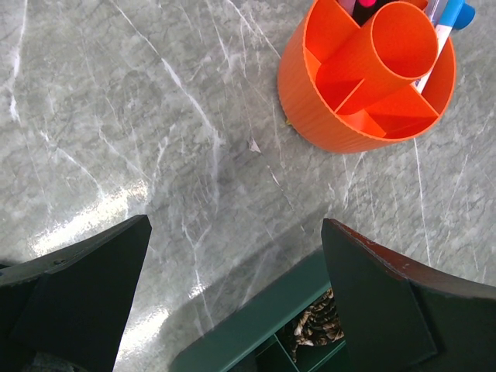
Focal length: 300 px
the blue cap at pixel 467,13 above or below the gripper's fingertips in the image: Above.
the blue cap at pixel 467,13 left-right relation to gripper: Right.
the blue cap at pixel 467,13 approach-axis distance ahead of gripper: 0.324 m.
